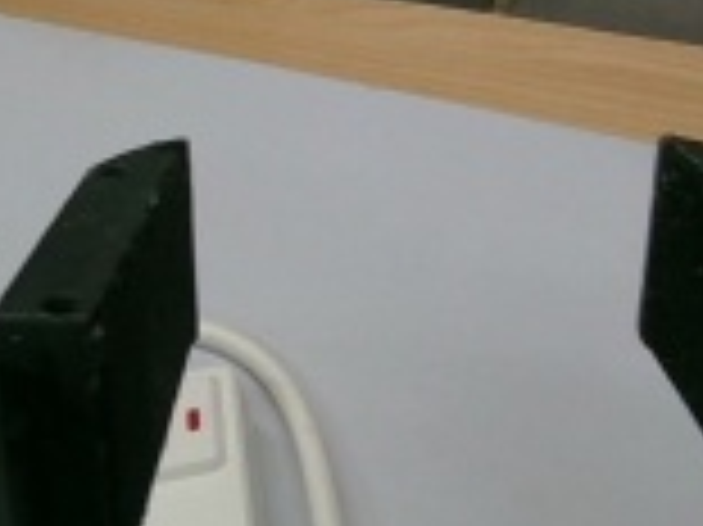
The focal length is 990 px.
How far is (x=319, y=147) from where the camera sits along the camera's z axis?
369 millimetres

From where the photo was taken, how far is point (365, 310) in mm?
308

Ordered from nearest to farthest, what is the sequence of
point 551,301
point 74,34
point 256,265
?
point 551,301, point 256,265, point 74,34

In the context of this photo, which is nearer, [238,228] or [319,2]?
[238,228]

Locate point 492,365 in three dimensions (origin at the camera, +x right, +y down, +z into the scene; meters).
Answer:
(0.040, 0.028, 0.287)

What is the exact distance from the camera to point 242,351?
0.961 ft

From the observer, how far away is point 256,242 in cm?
33.4

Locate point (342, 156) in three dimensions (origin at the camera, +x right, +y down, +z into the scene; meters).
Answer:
(-0.003, -0.040, 0.363)

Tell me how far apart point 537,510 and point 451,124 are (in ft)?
0.532

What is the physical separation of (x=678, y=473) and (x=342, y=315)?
0.105 m

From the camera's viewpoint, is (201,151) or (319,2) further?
(319,2)

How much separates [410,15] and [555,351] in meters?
0.234

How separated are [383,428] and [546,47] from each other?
0.755 feet

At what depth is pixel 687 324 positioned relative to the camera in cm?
9.8

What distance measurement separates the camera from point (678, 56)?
0.423 meters

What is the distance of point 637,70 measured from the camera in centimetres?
41.8

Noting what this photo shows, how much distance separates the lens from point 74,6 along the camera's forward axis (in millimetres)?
513

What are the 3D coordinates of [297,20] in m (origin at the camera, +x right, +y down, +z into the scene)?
(-0.027, -0.120, 0.478)

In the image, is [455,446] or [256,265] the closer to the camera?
[455,446]

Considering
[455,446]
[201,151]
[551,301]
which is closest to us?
[455,446]

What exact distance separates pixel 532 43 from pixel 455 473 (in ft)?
0.794

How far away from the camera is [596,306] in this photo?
29.8cm

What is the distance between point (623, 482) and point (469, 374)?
52 mm
